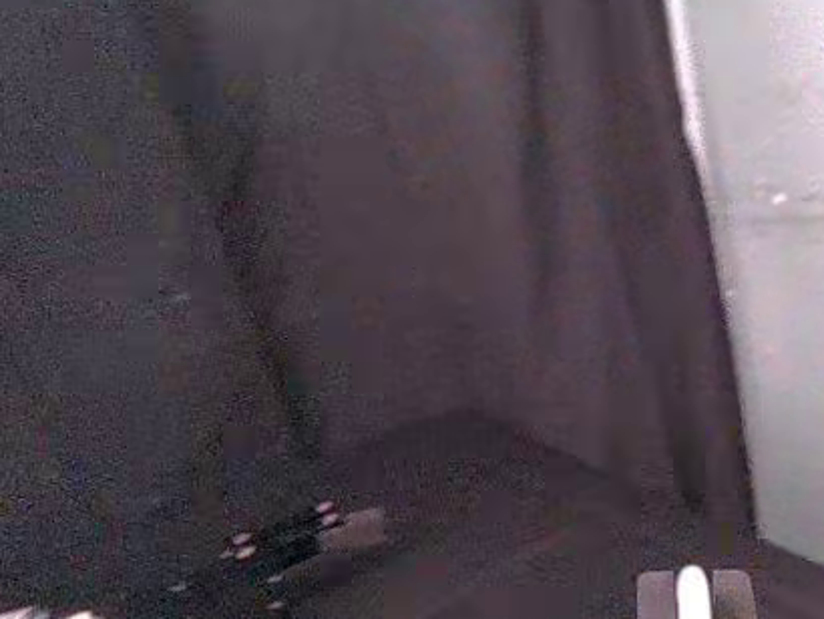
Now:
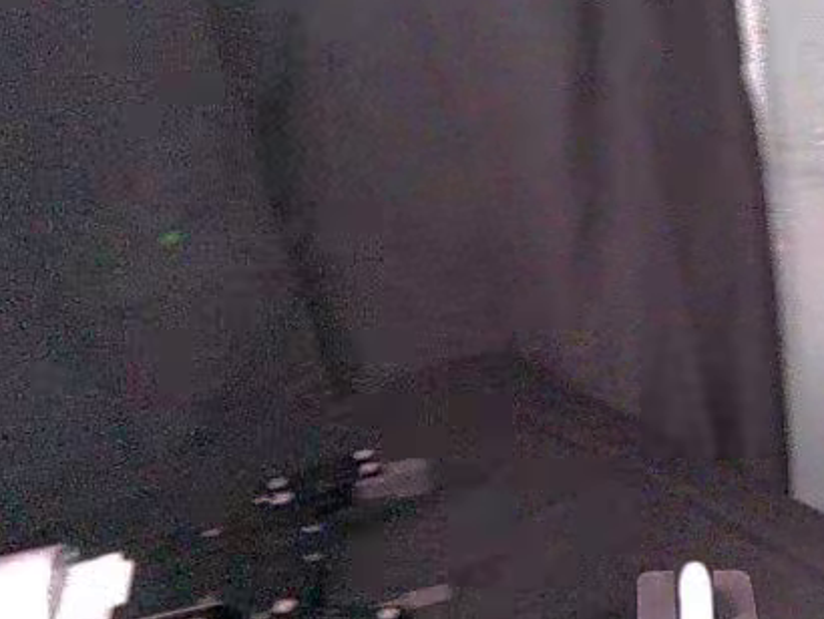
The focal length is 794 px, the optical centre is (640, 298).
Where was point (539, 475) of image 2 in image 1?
[499, 522]
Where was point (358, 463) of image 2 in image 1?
[320, 515]
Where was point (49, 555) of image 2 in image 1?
[19, 618]
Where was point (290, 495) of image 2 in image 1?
[253, 548]
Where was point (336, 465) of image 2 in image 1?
[298, 518]
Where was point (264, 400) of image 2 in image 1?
[231, 467]
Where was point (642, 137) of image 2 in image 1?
[591, 195]
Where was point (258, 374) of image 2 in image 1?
[224, 441]
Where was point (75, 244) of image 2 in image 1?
[41, 322]
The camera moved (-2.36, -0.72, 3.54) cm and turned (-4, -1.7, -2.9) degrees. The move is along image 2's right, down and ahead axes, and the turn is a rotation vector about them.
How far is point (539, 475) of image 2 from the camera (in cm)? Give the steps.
Match in image 1: (499, 522)
Lens distortion: small
Corrected for the turn = (499, 522) rotated by (4, 1.7, 2.9) degrees = (516, 456)
Shift in x = 516 − 539 = -23 px
Pixels from centre = 516 − 640 = -124 px
Depth = (focal length × move right − pixels from centre × move ahead) ÷ shift = (794 × (-2.36) − (-124) × 3.54) ÷ (-23) = (-1873.84 − (-438.96)) ÷ (-23) = -1434.88 ÷ (-23) = 62.4 cm
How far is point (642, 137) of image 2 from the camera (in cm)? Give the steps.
Match in image 1: (591, 195)
Lens distortion: small
Corrected for the turn = (591, 195) rotated by (4, 1.7, 2.9) degrees = (621, 136)
Shift in x = 621 − 642 = -21 px
Pixels from centre = 621 − 640 = -19 px
Depth = (focal length × move right − pixels from centre × move ahead) ÷ shift = (794 × (-2.36) − (-19) × 3.54) ÷ (-21) = (-1873.84 − (-67.26)) ÷ (-21) = -1806.58 ÷ (-21) = 86.0 cm
